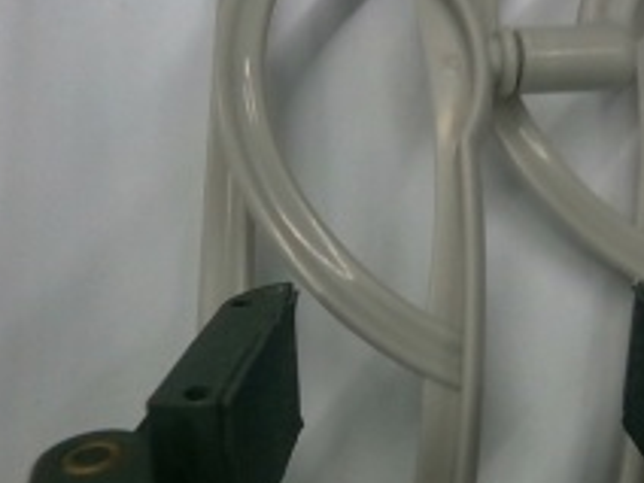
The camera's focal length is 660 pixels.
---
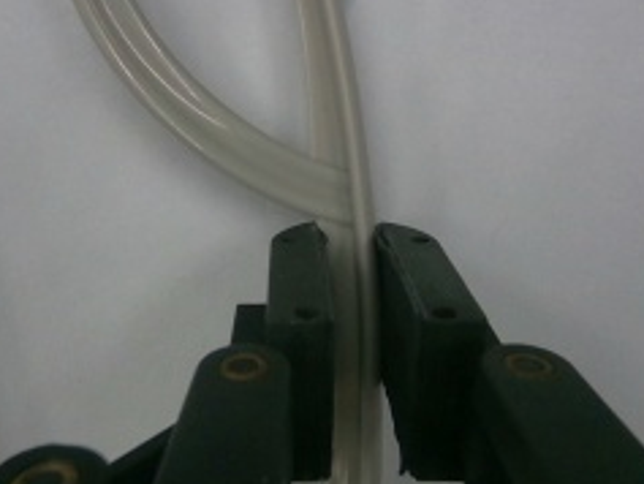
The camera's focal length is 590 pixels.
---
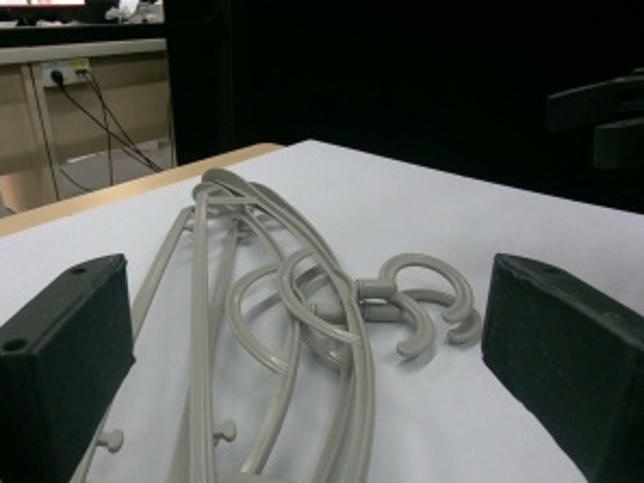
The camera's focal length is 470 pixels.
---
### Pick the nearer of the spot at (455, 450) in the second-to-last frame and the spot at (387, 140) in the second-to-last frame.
spot at (455, 450) in the second-to-last frame

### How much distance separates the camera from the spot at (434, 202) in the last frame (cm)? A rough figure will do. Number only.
54

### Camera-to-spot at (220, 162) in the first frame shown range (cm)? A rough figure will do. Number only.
15

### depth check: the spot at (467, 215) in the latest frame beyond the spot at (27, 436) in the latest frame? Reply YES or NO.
YES

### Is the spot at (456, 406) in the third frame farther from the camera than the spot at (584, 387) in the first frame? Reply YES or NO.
YES

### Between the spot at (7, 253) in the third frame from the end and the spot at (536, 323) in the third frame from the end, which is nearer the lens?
spot at (536, 323) in the third frame from the end

